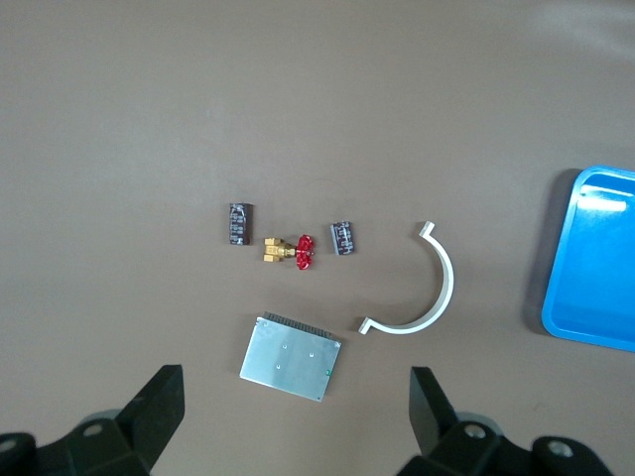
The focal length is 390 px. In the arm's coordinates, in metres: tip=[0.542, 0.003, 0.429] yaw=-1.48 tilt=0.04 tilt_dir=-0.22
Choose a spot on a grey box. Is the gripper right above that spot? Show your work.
Grey box: at (292, 356)
Spot straight below the gripper: (311, 268)
Offset right in the picture ~ -0.031 m
Offset up in the picture ~ -0.128 m
Picture right, in the arm's axes = (cos(yaw), sin(yaw)) = (cos(-1.48), sin(-1.48)) = (0.091, -0.996)
Picture up, in the arm's axes = (-sin(yaw), cos(yaw)) = (0.996, 0.091)
Move = offset right * picture right + offset up * picture up = -0.031 * (0.091, -0.996) + (-0.128) * (0.996, 0.091) = (-0.130, 0.019) m
New position = tip + move = (0.542, 0.003) + (-0.130, 0.019) = (0.412, 0.022) m
Distance to move = sqrt((-0.130)**2 + 0.019**2) = 0.131 m
Lined up (within 0.02 m)? 0.131 >= 0.02, so no
